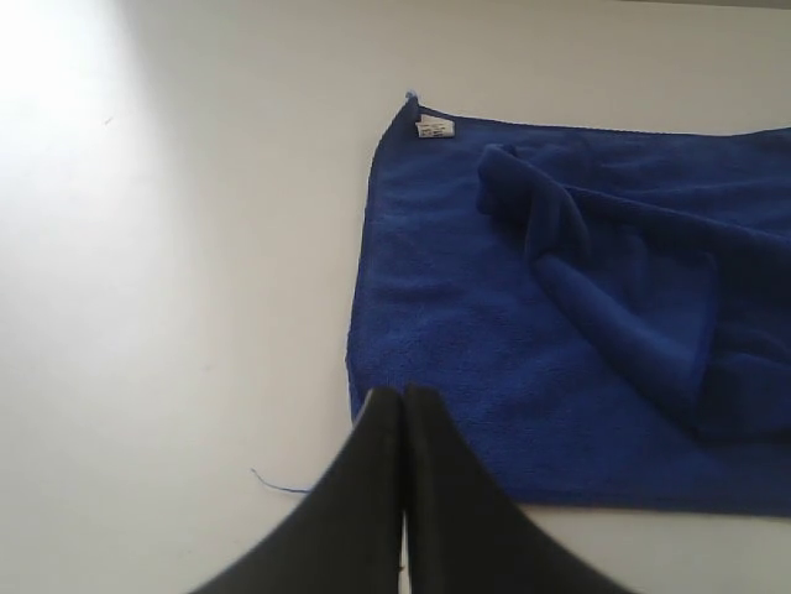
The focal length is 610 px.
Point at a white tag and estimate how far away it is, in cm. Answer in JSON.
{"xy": [433, 128], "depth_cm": 41.8}
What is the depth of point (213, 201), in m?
0.360
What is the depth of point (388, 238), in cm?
33.9
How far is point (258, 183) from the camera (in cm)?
37.5
